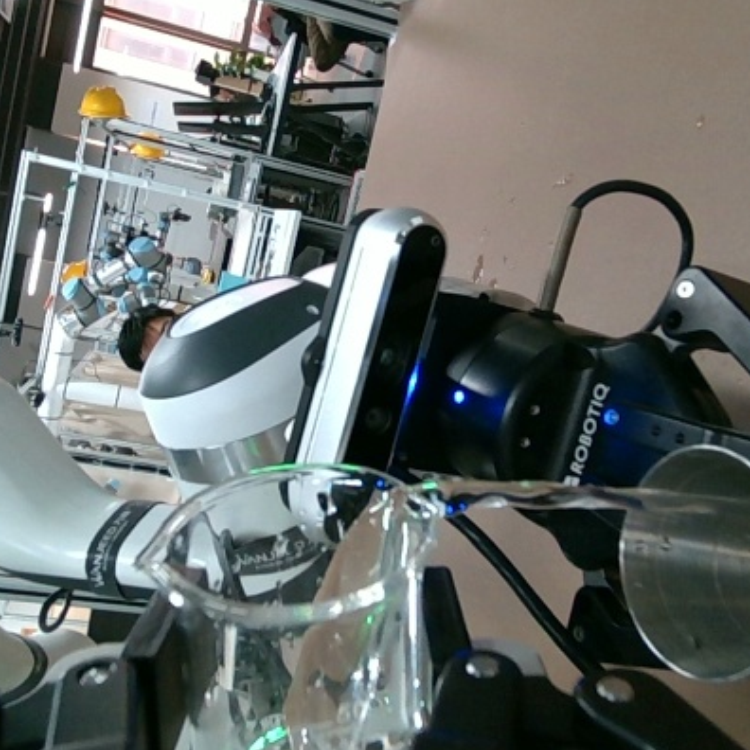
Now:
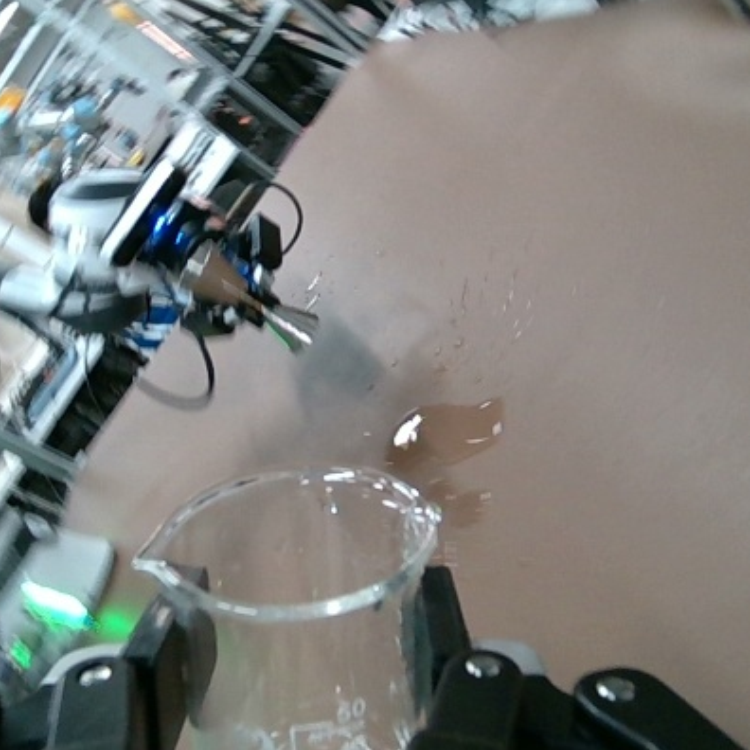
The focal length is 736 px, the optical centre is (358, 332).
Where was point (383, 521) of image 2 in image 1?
moved
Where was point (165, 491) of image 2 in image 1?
hidden
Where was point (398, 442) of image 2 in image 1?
out of view
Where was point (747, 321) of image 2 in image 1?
out of view
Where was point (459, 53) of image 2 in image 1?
out of view
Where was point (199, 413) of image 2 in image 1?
hidden
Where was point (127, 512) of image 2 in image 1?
hidden
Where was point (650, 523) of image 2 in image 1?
out of view
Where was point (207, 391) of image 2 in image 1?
hidden
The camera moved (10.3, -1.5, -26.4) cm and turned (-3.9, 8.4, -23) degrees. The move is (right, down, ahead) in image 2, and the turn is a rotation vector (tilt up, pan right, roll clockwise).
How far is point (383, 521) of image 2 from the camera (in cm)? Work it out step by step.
Match in image 1: it moved, so can't triangulate
Depth by eye ≈ 14.9 cm
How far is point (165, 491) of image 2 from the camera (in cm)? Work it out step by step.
Match in image 1: hidden, so can't triangulate
Depth by eye ≈ 107.0 cm
